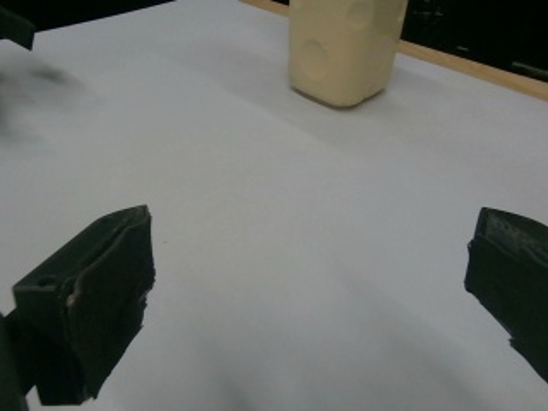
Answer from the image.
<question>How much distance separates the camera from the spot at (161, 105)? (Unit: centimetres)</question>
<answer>34.9 centimetres</answer>
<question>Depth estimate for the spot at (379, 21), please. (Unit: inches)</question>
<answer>11.6 inches</answer>
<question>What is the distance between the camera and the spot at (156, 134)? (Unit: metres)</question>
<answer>0.313 metres</answer>
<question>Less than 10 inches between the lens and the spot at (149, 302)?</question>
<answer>yes</answer>
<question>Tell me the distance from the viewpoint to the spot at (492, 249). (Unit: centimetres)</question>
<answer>8.1 centimetres</answer>
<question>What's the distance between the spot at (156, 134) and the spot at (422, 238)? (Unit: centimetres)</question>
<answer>22.3 centimetres</answer>
